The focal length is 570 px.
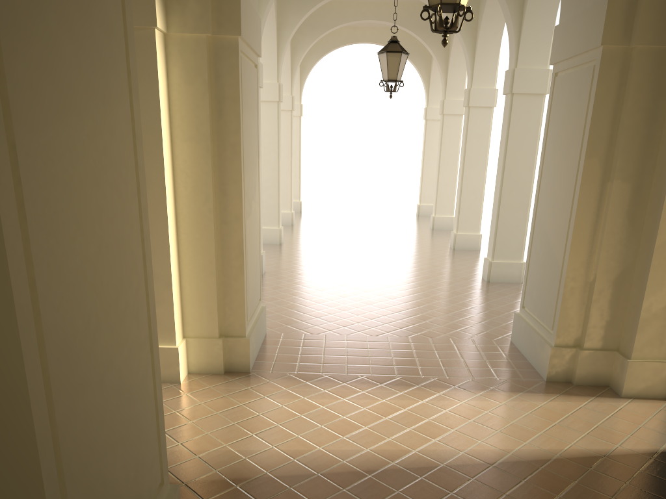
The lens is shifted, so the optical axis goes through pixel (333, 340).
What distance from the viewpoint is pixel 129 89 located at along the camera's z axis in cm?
286

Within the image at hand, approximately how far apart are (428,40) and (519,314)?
12697 mm

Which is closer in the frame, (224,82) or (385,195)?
(224,82)

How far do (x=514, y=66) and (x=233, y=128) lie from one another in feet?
22.5

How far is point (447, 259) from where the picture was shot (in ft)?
45.6

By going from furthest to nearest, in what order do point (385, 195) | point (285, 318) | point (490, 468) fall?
point (385, 195), point (285, 318), point (490, 468)

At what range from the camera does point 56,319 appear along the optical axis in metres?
2.17

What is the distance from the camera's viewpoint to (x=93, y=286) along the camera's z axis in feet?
8.16

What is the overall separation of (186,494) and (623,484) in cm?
353

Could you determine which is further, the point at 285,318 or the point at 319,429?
the point at 285,318

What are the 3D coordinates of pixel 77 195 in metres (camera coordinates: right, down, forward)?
(-1.03, -0.58, 2.30)

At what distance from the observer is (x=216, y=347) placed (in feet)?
21.6

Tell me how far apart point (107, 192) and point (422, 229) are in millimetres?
16941

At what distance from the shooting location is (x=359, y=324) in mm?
8675

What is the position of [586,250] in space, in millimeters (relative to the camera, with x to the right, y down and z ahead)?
(2791, -990, 6274)

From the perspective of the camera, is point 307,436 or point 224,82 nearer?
point 307,436

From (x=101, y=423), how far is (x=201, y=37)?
14.6 feet

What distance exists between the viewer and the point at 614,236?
6.12 metres

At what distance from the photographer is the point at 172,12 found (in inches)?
215

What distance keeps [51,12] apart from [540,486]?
14.5 feet

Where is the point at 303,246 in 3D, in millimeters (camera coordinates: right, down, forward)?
(-785, -2487, 15104)

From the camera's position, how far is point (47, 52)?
6.69 ft

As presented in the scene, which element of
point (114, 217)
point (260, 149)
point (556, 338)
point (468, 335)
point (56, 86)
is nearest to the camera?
point (56, 86)
